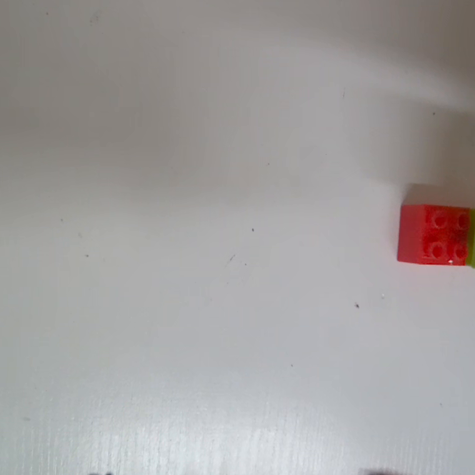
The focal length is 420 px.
<question>Determine whether the small red plastic brick at pixel [433, 229] is narrower than 2 cm. Format: JSON</question>
<answer>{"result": false}</answer>
